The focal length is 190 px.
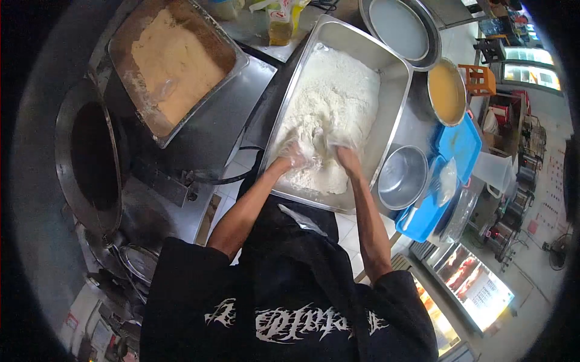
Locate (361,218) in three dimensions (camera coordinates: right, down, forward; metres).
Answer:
(0.164, 0.096, 0.438)

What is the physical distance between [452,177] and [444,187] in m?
0.067

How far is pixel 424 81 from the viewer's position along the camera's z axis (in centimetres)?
57.1

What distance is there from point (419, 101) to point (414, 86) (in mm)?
73

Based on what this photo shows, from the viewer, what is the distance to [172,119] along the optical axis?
1.508 ft

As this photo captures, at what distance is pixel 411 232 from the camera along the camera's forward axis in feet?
2.558

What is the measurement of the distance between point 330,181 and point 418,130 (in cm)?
44.9

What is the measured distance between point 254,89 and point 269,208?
358mm

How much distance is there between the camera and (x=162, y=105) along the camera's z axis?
438mm

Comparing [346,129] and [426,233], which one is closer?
[346,129]

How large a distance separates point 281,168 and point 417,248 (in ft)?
7.533

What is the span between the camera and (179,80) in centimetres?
42.9

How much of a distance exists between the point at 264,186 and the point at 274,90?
0.456 meters

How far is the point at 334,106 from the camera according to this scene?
553mm

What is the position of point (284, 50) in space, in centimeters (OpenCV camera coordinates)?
(-3.4, -40.0, 47.5)

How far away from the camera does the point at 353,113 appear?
0.577 metres

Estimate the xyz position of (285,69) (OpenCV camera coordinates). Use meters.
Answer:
(-0.031, -0.351, 0.519)

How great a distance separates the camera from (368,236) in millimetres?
411

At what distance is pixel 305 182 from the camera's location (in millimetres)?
587
